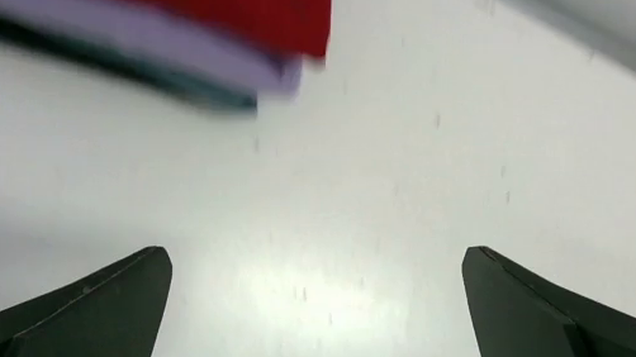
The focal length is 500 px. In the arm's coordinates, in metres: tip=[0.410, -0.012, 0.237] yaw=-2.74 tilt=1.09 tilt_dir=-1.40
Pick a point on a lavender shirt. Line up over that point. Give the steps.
Lavender shirt: pixel (42, 3)
Where the gripper would land: (195, 263)
Offset right in the image: about -0.102 m
Offset up in the image: about 0.146 m
Image right, in the arm's axes = (cos(yaw), sin(yaw)) = (cos(-2.74), sin(-2.74)) = (-0.920, -0.391)
Image up, in the arm's axes = (-sin(yaw), cos(yaw)) = (0.391, -0.920)
Move = offset right * image right + offset up * image up = -0.102 * (-0.920, -0.391) + 0.146 * (0.391, -0.920) = (0.151, -0.094) m
Target = tip + move = (0.410, -0.012) + (0.151, -0.094) = (0.561, -0.106) m
Length of the move = sqrt(0.151^2 + (-0.094)^2) = 0.178 m
Already lined up (within 0.02 m)? 0.178 >= 0.02, so no
